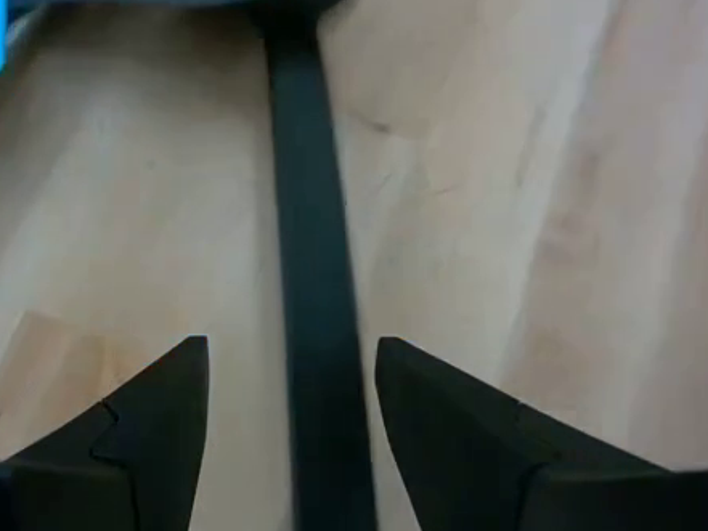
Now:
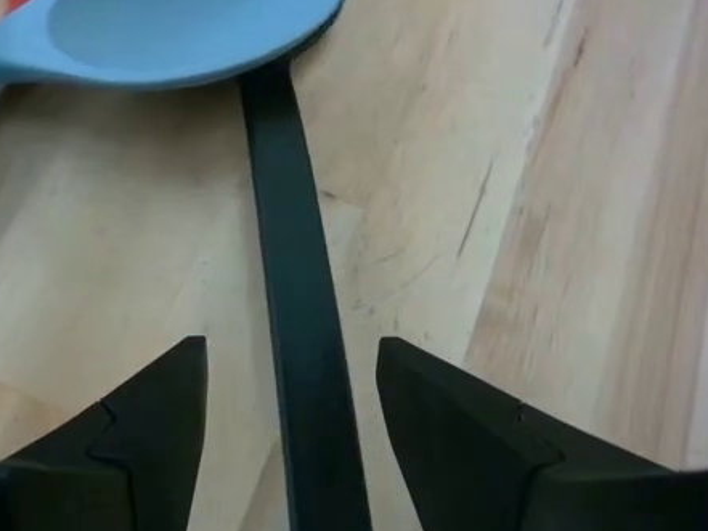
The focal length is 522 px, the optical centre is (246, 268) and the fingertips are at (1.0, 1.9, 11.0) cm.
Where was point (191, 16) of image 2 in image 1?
out of view
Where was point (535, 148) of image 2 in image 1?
[591, 76]
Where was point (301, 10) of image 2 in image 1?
out of view
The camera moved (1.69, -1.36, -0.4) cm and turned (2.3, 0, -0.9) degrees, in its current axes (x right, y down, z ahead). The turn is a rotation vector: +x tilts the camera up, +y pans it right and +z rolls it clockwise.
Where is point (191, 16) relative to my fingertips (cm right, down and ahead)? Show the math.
Same point in image 1: out of view, so can't triangulate
Estimated depth ≈ 14.7 cm
Right of the camera = (x − centre x) × depth ÷ focal length = (191 − 246) × 14.7 ÷ 522 = -1.5 cm
Down from the camera = (y − centre y) × depth ÷ focal length = (16 − 268) × 14.7 ÷ 522 = -7.1 cm
Offset = (right, down, depth) − fingertips = (-1.5, -7.1, 14.7) − (1.0, 1.9, 11.0) = (-2.5, -9.0, 3.7) cm
If I closed now, would that point be between the fingertips? no
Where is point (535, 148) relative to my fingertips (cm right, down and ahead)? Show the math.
Same point in image 1: (591, 76)
Lens distortion: small
Without the rotation = (591, 76) rotated by (-2.3, 0, 0.9) degrees = (589, 105)
Shift in x = 589 − 535 = 54 px
Pixels from centre = 589 − 246 = 343 px
Depth = (focal length × move right − pixels from centre × move ahead) ÷ shift = (522 × 1.69 − 343 × (-0.4)) ÷ 54 = (882.18 − (-137.2)) ÷ 54 = 1019.38 ÷ 54 = 18.9 cm
Right of the camera = (x − centre x) × depth ÷ focal length = (535 − 246) × 18.9 ÷ 522 = 10.5 cm
Down from the camera = (y − centre y) × depth ÷ focal length = (148 − 268) × 18.9 ÷ 522 = -4.3 cm
Offset = (right, down, depth) − fingertips = (10.5, -4.3, 18.9) − (1.0, 1.9, 11.0) = (9.5, -6.2, 7.9) cm
If I closed now, would that point be between the fingertips? no
